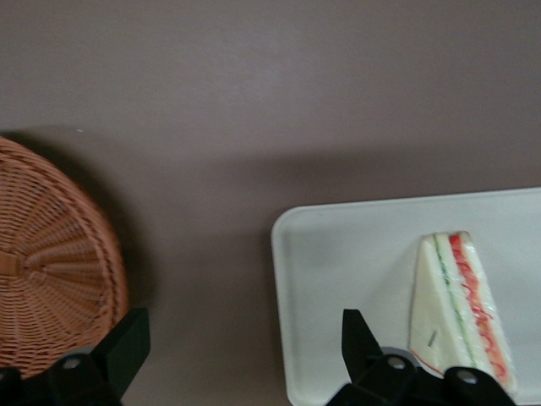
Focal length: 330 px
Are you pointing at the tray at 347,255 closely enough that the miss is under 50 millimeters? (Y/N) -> N
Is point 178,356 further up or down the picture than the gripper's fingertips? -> In the picture, point 178,356 appears further down.
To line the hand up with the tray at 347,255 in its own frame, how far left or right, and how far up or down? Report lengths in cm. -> The gripper should go 9.2 centimeters to the right and 3.0 centimeters down.
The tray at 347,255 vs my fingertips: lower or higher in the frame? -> In the frame, the tray at 347,255 appears higher than the fingertips.
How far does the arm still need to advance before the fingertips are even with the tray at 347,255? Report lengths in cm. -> About 18.4 centimeters, forward only.
